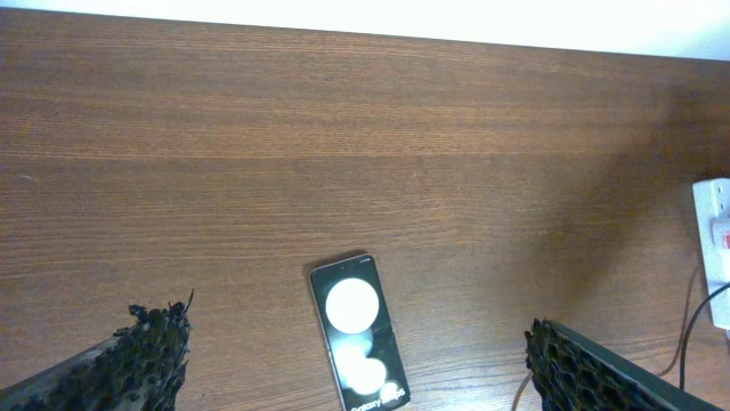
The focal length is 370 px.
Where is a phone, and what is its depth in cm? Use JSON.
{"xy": [346, 281], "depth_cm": 39.1}
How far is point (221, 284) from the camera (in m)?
0.365
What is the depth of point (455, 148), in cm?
44.7
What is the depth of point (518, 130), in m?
0.472
